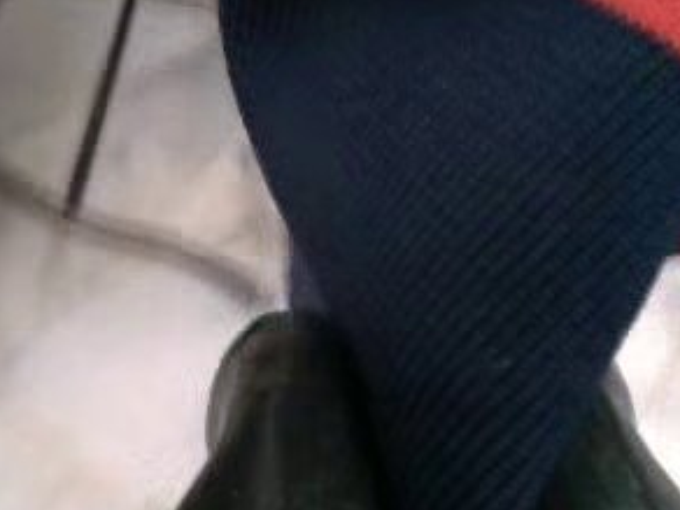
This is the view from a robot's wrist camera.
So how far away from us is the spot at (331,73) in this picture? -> about 72 millimeters
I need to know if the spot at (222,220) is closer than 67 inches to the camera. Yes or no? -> yes
